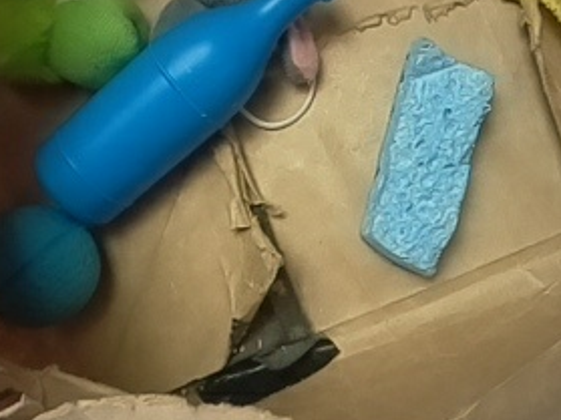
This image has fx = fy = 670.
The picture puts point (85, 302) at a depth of 218 mm.
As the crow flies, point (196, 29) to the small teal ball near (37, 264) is 88 mm.
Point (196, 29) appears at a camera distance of 205 mm.
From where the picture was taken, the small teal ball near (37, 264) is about 209 mm away.
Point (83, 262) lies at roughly 213 mm from the camera.
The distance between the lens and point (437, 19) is 229 mm.
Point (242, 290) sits 218 mm from the camera.
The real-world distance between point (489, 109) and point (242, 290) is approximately 97 mm.
